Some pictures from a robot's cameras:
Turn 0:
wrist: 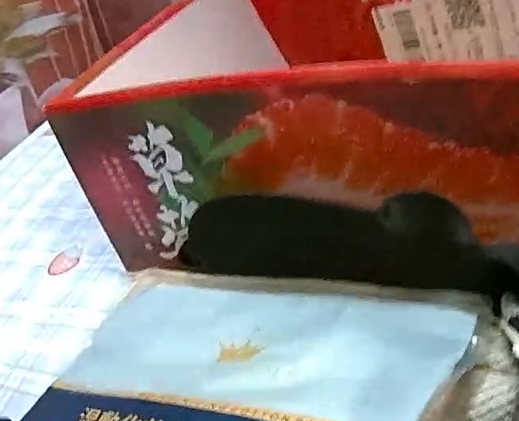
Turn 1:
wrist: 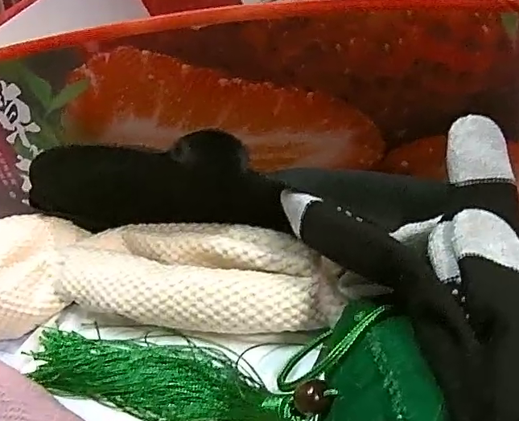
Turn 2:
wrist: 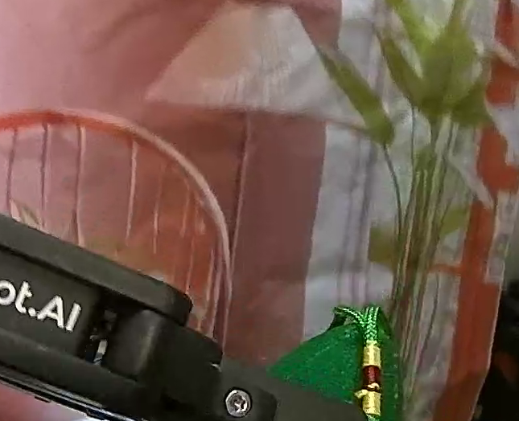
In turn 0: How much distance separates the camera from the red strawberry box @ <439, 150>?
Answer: Roughly 0.209 m from the viewpoint.
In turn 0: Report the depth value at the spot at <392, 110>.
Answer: Maybe 0.207 m.
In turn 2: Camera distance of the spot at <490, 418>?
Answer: Depth: 1.033 m.
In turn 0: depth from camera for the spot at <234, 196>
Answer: 0.263 m, roughly.
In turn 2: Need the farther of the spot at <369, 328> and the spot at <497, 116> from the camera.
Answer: The spot at <497, 116> lies farther out.
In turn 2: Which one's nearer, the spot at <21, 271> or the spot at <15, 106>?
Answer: The spot at <21, 271>.
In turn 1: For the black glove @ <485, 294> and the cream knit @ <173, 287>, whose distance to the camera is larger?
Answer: Probably the cream knit.
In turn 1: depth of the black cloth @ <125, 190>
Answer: About 0.275 m from the camera.
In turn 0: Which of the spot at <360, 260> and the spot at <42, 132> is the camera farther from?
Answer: It would be the spot at <42, 132>.
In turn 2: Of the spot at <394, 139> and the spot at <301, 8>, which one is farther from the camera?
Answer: The spot at <394, 139> is more distant.
